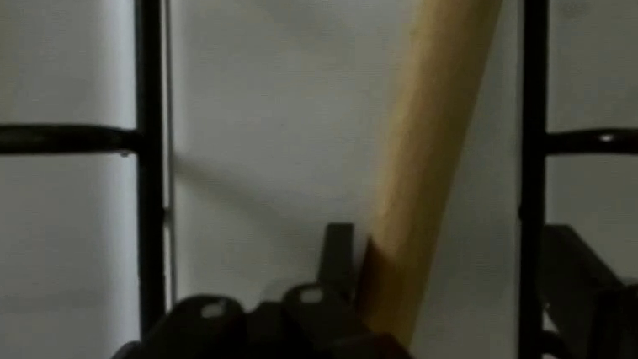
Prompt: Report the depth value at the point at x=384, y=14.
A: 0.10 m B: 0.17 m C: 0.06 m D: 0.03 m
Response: B

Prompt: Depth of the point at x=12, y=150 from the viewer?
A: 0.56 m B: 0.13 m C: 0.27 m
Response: B

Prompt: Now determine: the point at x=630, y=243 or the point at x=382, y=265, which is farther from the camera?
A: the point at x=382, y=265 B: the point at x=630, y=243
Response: B

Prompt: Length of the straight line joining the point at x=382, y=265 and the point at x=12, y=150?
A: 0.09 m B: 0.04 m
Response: A

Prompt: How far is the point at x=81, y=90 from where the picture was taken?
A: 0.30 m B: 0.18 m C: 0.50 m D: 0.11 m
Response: B

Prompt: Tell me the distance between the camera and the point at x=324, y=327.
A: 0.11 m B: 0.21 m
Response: A

